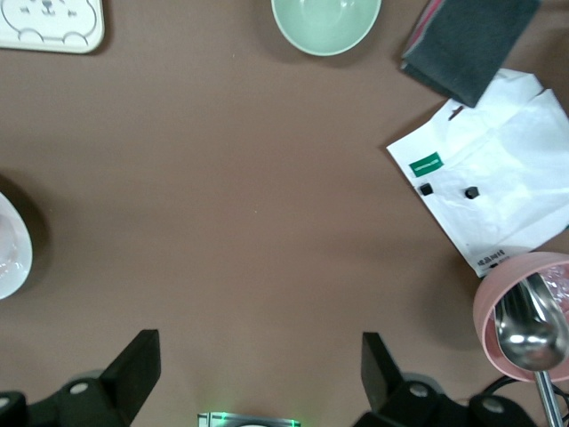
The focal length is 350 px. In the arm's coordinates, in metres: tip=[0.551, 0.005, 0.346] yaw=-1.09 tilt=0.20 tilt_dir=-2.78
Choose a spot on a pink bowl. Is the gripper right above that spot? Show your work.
Pink bowl: pixel (518, 267)
Where the gripper would land: (282, 181)
Error right in the picture: about 0.319 m
Error up in the picture: about -0.106 m
Picture right, in the arm's axes = (cos(yaw), sin(yaw)) = (cos(-1.09), sin(-1.09)) = (0.462, -0.887)
Picture up, in the arm's axes = (-sin(yaw), cos(yaw)) = (0.887, 0.462)
Move = error right * picture right + error up * picture up = 0.319 * (0.462, -0.887) + (-0.106) * (0.887, 0.462) = (0.053, -0.332) m
Target = tip + move = (0.551, 0.005) + (0.053, -0.332) = (0.604, -0.327) m
Distance to move = sqrt(0.053^2 + (-0.332)^2) = 0.336 m
Lined up (within 0.02 m)? 0.336 >= 0.02, so no
